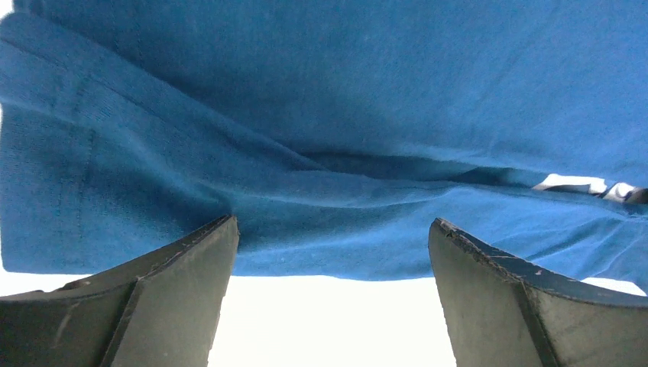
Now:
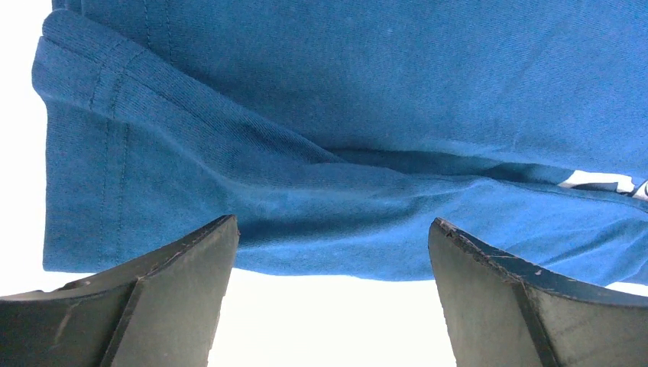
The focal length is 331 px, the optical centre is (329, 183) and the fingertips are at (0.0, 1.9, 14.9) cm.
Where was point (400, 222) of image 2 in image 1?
[376, 225]
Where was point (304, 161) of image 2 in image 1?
[280, 168]
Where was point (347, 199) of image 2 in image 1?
[323, 205]
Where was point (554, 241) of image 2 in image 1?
[529, 240]
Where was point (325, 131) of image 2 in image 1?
[301, 136]
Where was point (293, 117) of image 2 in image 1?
[268, 123]
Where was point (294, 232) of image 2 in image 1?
[270, 237]
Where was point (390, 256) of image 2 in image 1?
[368, 257]
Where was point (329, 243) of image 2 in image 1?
[307, 246]
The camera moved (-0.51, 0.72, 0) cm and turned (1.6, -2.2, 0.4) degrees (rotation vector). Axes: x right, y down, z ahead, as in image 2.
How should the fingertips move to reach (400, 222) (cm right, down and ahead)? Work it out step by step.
In image 1: (376, 225)
Lens distortion: small, but the parallax is too slight for a reliable depth
Depth ~ 18.3 cm
Right of the camera = (x - centre x) * depth / focal length = (400 - 329) * 18.3 / 331 = 3.9 cm
Down from the camera = (y - centre y) * depth / focal length = (222 - 183) * 18.3 / 331 = 2.2 cm
Offset = (right, down, depth) - fingertips = (3.9, 2.2, 18.3) - (0.0, 1.9, 14.9) = (3.9, 0.3, 3.4) cm
Would closing now pinch that exact spot? no
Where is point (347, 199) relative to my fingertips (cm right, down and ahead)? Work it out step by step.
In image 1: (323, 205)
Lens distortion: small, but the parallax is too slight for a reliable depth
Depth ~ 15.6 cm
Right of the camera = (x - centre x) * depth / focal length = (347 - 329) * 15.6 / 331 = 0.8 cm
Down from the camera = (y - centre y) * depth / focal length = (199 - 183) * 15.6 / 331 = 0.8 cm
Offset = (right, down, depth) - fingertips = (0.8, 0.8, 15.6) - (0.0, 1.9, 14.9) = (0.8, -1.1, 0.7) cm
Would closing now pinch that exact spot? maybe
